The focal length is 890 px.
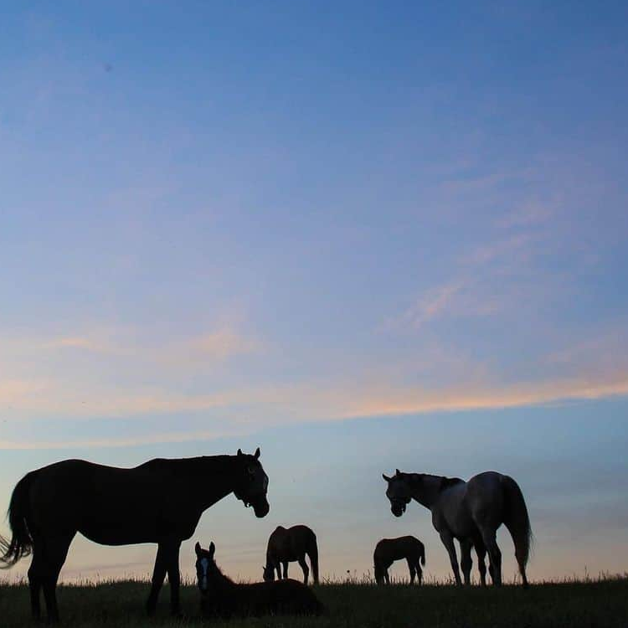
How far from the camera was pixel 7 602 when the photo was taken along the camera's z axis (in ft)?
50.4

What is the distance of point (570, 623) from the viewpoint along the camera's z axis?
37.5ft

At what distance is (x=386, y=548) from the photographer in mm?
25165

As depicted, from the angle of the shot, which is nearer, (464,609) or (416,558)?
(464,609)

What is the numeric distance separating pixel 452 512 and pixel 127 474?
366 inches

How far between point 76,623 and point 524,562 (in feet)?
33.8

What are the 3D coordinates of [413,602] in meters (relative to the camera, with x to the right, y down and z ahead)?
(1.56, 4.59, 14.39)

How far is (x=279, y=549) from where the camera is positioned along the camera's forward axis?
2405 centimetres

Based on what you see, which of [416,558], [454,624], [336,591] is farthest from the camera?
[416,558]

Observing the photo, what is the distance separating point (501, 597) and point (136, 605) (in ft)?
20.4

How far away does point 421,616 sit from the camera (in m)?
12.4

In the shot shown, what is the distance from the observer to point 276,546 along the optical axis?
24127 millimetres

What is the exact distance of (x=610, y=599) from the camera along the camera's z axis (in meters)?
14.4

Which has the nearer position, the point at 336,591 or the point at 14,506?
the point at 14,506

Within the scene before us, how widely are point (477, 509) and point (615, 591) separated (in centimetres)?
383

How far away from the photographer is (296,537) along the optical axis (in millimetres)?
23902

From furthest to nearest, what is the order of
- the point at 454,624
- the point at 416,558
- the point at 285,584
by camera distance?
1. the point at 416,558
2. the point at 285,584
3. the point at 454,624

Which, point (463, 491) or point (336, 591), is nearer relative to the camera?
point (336, 591)

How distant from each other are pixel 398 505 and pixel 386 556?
7.08ft

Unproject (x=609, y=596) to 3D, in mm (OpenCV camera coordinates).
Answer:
(4893, 4715, 15284)

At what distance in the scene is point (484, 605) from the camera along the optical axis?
1369 cm

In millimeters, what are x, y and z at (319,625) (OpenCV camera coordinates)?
(59, 3863, 11129)

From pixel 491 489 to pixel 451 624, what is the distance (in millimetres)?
8643
